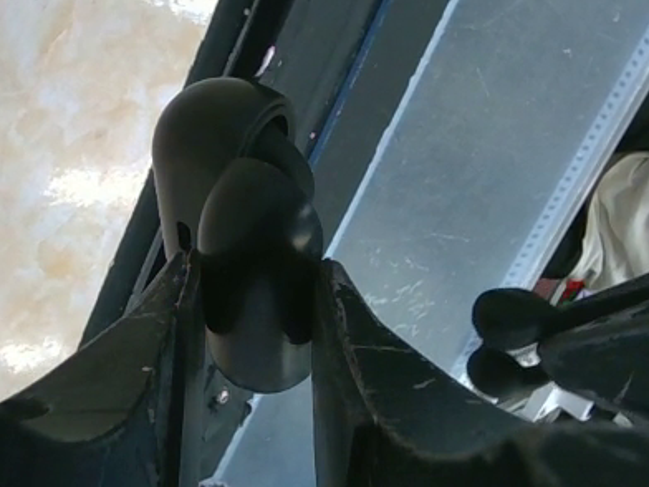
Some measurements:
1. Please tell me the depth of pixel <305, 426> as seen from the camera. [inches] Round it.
22 inches
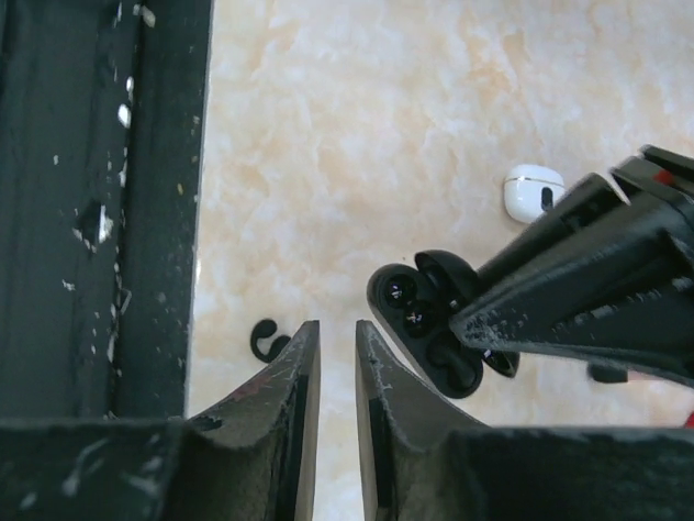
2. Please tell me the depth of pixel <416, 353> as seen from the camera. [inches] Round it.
8 inches
